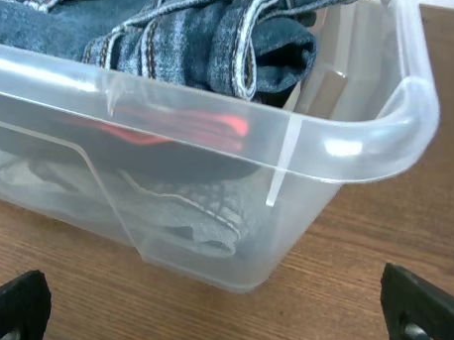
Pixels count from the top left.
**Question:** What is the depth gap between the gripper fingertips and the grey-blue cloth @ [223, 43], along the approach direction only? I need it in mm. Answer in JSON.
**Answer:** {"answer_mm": 37}

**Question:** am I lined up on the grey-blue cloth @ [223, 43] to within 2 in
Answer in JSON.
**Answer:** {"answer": false}

